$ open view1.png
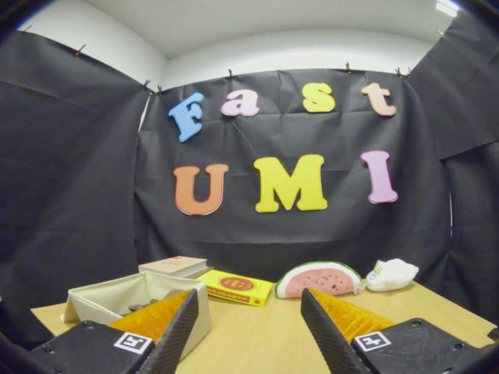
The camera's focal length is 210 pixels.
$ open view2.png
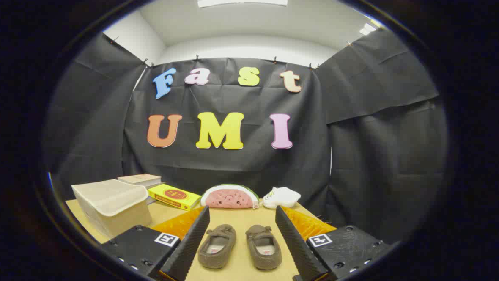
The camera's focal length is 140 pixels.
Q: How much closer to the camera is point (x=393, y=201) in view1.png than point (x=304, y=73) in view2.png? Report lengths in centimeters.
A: 23 cm
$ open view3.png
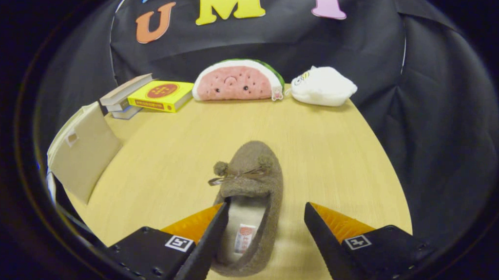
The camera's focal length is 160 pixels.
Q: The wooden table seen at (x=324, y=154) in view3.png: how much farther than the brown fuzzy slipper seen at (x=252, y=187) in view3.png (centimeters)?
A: 12 cm
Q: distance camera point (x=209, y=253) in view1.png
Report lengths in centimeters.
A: 106 cm
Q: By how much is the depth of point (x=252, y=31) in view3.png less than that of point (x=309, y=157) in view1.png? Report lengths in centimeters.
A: 49 cm
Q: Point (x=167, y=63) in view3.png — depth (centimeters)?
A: 73 cm
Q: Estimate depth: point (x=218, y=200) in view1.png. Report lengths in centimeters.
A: 112 cm
